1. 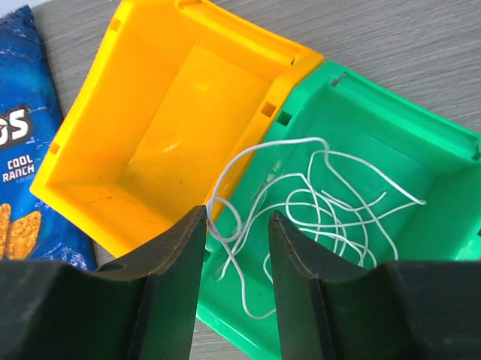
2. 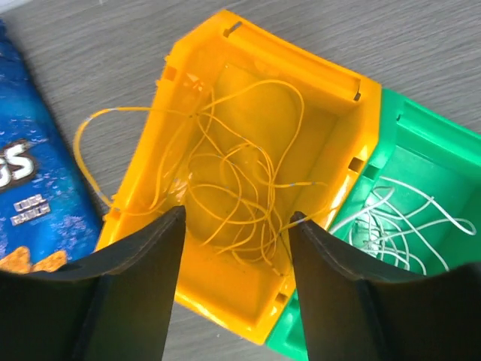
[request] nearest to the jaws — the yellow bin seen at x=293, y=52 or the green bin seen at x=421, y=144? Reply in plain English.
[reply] The fingertips lie closer to one of the yellow bin seen at x=293, y=52 and the green bin seen at x=421, y=144: the yellow bin.
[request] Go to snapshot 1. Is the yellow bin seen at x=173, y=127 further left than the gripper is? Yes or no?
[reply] Yes.
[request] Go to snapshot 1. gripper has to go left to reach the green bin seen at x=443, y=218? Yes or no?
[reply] No.
